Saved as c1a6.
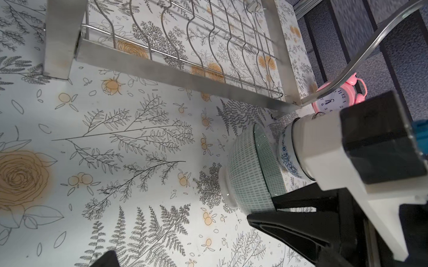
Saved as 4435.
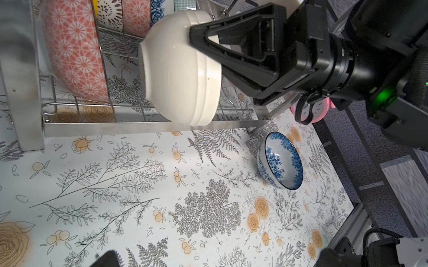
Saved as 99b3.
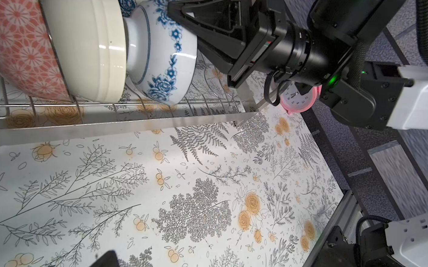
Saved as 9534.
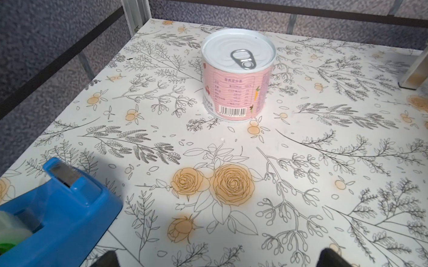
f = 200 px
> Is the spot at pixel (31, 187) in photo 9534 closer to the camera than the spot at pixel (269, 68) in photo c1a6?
yes
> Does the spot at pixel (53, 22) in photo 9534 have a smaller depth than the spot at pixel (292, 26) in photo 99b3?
no
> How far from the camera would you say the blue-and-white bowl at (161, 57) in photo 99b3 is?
about 0.203 meters
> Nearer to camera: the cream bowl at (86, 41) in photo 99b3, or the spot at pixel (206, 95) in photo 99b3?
the cream bowl at (86, 41) in photo 99b3
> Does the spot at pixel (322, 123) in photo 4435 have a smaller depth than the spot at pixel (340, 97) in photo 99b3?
no
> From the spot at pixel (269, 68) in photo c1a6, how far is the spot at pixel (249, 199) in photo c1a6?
about 0.390 meters
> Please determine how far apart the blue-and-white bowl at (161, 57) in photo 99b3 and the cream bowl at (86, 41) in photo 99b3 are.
about 0.063 meters
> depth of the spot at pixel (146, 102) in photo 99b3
about 0.337 meters
